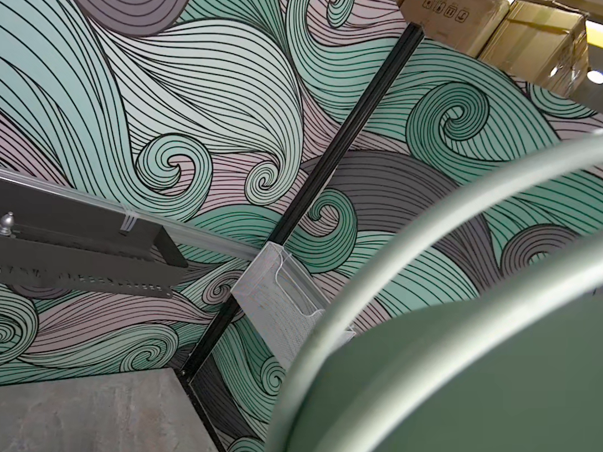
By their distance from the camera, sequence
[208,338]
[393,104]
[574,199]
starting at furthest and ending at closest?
[208,338]
[393,104]
[574,199]

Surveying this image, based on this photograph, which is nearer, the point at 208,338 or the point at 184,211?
the point at 184,211

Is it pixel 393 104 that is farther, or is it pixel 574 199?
pixel 393 104

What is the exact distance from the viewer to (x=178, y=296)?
844 mm

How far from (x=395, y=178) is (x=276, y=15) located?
37.3cm

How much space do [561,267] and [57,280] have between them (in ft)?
1.723

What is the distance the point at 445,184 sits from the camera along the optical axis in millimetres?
760

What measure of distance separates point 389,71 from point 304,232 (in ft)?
1.222

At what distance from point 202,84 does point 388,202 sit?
42.8 cm

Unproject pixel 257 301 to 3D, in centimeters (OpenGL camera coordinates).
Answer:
(-10.1, -16.2, -82.3)

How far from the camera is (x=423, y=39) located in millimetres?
843

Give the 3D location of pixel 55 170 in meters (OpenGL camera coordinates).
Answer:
(-0.361, 0.075, -0.531)

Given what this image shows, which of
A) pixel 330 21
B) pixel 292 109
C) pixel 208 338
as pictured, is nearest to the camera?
pixel 330 21

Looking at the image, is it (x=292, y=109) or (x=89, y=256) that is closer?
(x=89, y=256)

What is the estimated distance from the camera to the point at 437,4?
2064 millimetres

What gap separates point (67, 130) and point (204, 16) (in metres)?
0.247

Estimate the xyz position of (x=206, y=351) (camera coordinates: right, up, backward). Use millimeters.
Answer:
(-265, -326, -983)

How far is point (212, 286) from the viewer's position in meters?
0.902

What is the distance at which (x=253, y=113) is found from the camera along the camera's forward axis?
707 millimetres

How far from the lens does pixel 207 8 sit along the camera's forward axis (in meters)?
0.560

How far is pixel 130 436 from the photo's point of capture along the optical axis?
704 mm

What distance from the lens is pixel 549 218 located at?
2.160 ft

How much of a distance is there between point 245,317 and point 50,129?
0.601m
